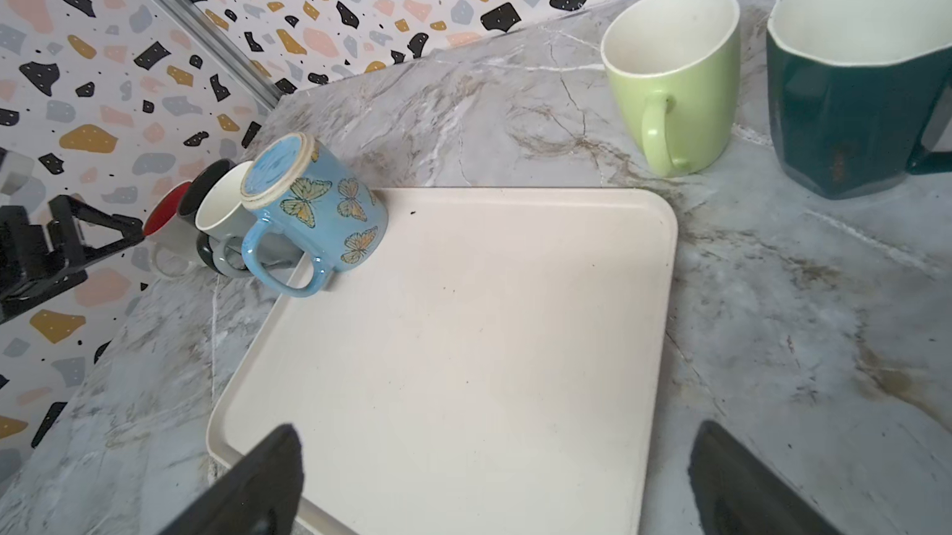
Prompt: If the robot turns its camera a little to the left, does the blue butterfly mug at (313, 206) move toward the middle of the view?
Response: yes

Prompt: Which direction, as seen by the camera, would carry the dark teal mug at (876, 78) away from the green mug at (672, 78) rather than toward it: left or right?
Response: right

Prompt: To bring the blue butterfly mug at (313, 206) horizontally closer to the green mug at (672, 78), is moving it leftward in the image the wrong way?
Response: yes

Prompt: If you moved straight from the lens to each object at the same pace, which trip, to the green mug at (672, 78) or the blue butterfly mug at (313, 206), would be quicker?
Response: the green mug

